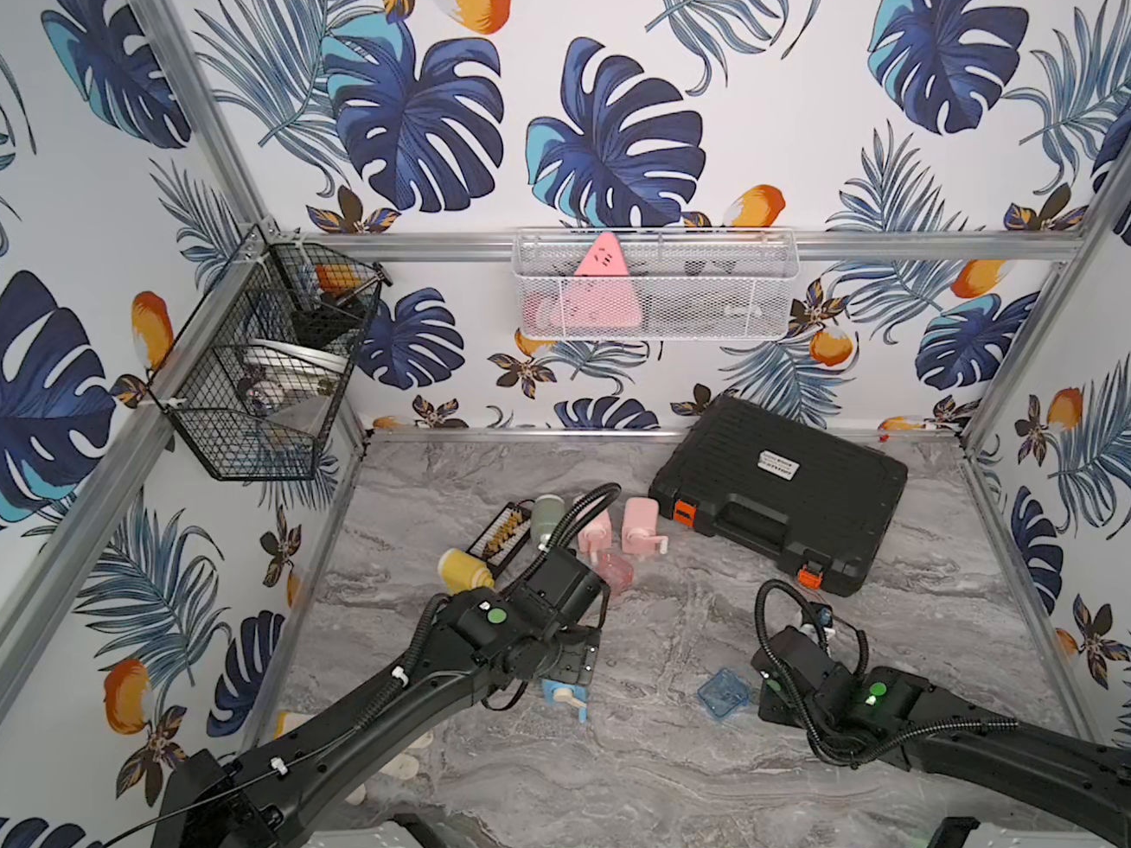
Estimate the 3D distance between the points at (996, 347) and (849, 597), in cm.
53.0
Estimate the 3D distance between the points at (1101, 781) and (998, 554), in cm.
70.7
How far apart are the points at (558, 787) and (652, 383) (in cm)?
70.6
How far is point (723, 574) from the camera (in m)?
1.051
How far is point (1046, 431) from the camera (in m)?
1.061
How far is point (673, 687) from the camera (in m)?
0.927
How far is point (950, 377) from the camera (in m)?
1.185
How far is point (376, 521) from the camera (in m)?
1.131
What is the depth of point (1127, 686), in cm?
87.9
